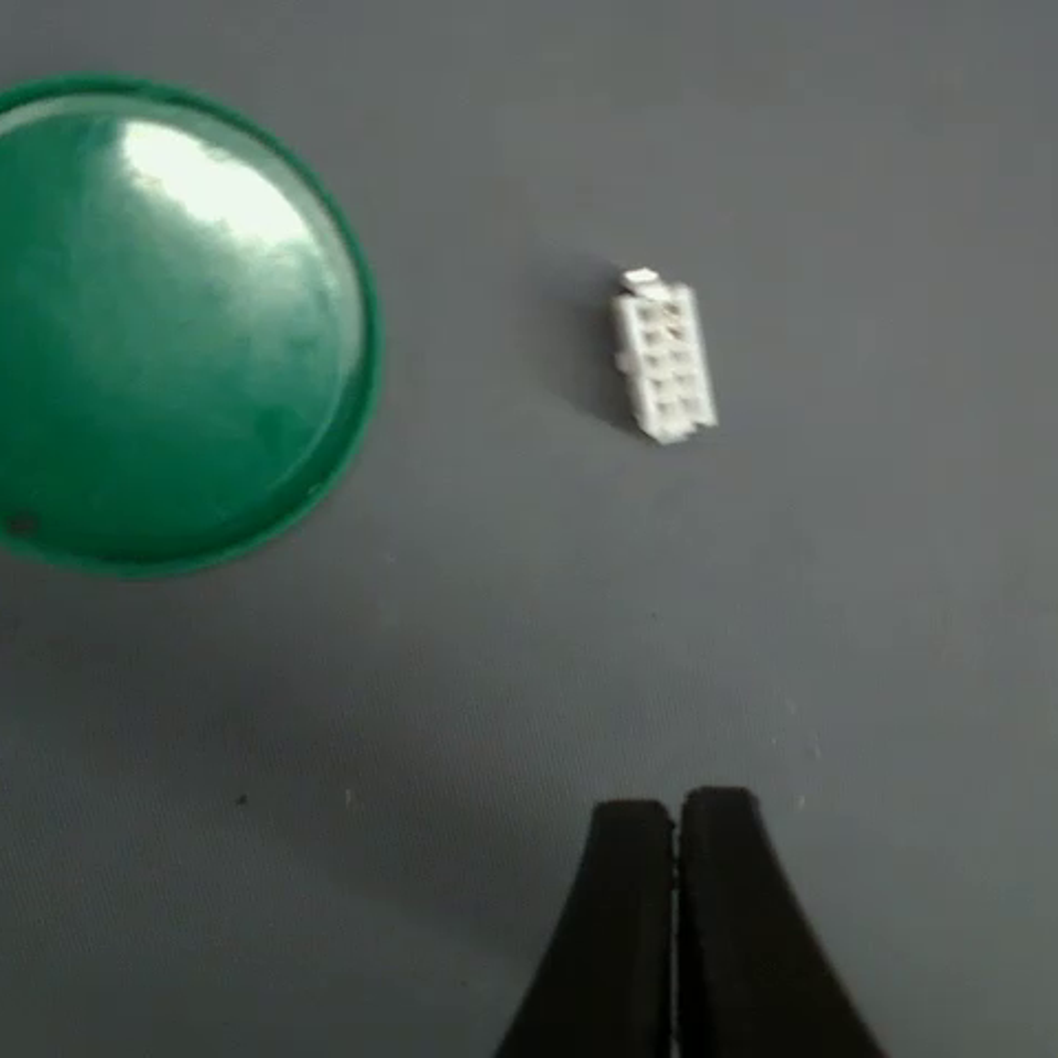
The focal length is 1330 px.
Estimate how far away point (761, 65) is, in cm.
25.2
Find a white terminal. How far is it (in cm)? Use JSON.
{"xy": [662, 362], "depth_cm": 24.0}
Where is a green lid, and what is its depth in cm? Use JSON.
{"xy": [142, 331], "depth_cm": 24.1}
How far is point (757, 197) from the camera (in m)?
0.26
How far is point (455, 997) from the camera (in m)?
0.27
